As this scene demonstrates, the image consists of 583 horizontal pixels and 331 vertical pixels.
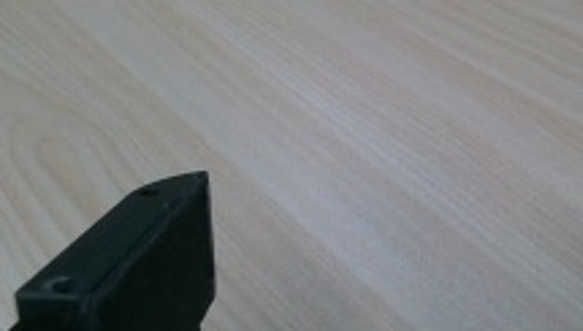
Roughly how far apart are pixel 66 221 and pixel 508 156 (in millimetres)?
125

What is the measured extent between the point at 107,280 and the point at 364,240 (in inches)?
3.75

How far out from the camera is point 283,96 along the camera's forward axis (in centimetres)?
19.2

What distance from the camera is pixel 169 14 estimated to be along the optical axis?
227mm

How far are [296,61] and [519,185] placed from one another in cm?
8.6

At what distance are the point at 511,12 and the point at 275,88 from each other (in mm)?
90

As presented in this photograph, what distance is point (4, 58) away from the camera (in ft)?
0.73

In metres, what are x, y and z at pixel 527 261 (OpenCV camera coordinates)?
(0.060, 0.025, 0.143)

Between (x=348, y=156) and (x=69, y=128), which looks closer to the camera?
(x=348, y=156)

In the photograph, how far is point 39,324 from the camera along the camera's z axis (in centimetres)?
6.7

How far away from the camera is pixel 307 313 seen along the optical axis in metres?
0.14

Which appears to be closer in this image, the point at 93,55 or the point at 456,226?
the point at 456,226

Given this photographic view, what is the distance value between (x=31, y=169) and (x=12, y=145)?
1.3 centimetres

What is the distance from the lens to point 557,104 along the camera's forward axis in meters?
0.17

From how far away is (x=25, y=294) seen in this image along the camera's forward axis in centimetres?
6.7

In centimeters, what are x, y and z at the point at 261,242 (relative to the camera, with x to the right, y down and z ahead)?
(-0.7, 2.0, 15.8)

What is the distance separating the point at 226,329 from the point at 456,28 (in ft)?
0.42

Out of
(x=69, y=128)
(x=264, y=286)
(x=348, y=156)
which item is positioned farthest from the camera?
(x=69, y=128)

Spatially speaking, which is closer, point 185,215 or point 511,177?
point 185,215

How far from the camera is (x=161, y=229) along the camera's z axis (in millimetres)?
80

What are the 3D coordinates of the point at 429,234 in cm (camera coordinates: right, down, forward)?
(3.7, 1.8, 15.2)

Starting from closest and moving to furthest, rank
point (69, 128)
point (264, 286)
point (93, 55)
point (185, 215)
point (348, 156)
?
point (185, 215) → point (264, 286) → point (348, 156) → point (69, 128) → point (93, 55)

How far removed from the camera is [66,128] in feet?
0.64
